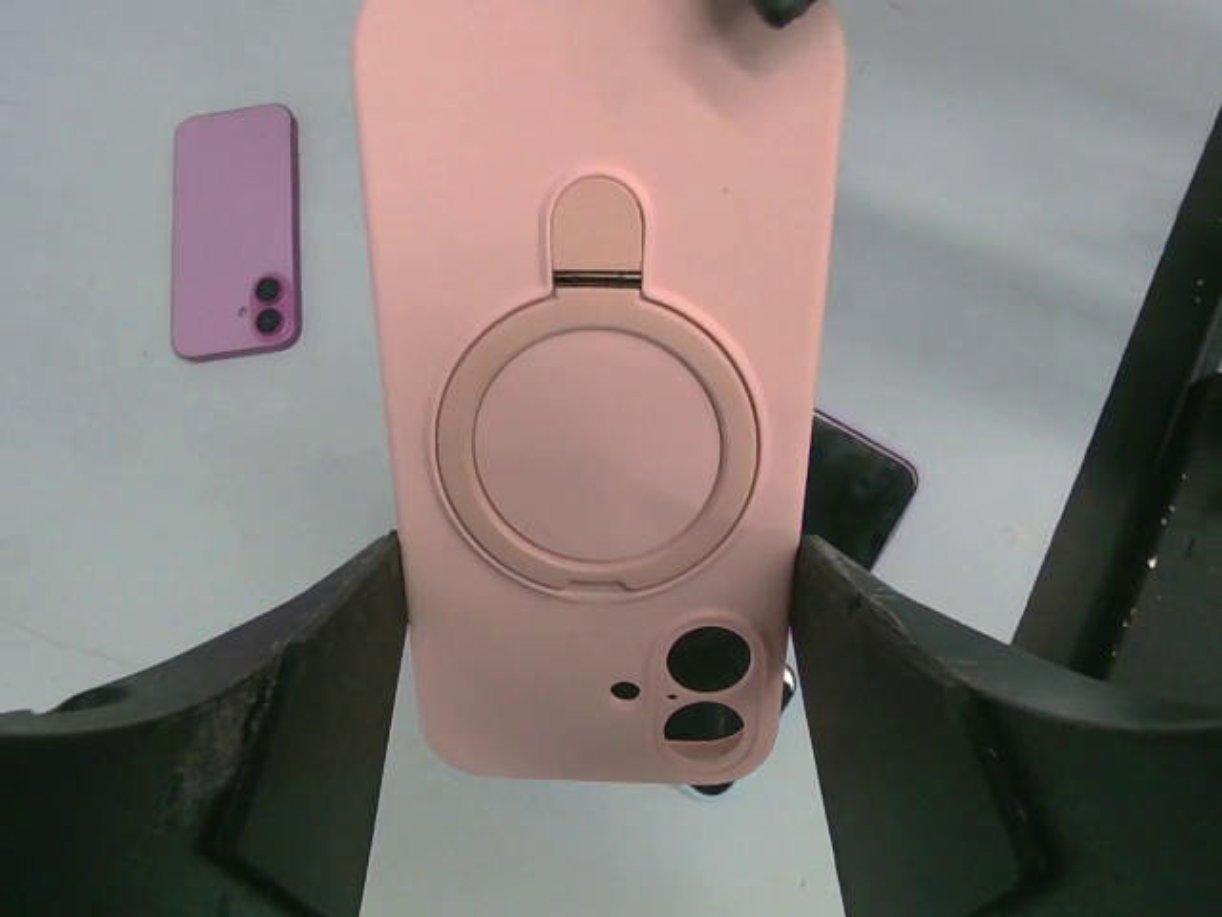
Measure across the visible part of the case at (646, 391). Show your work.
True size ≈ 7.2 cm
Endpoints: (384, 391), (814, 391)
Apparent size = 814 - 384 = 430 px
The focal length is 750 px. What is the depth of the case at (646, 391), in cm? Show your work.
Depth = focal length × true size / apparent size = 750 × 7.2 / 430 = 12.6 cm
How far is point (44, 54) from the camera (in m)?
0.45
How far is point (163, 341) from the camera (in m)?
0.41
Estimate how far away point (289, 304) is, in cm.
39.6
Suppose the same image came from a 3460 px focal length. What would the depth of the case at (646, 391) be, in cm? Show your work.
Depth = focal length × true size / apparent size = 3460 × 7.2 / 430 = 57.9 cm
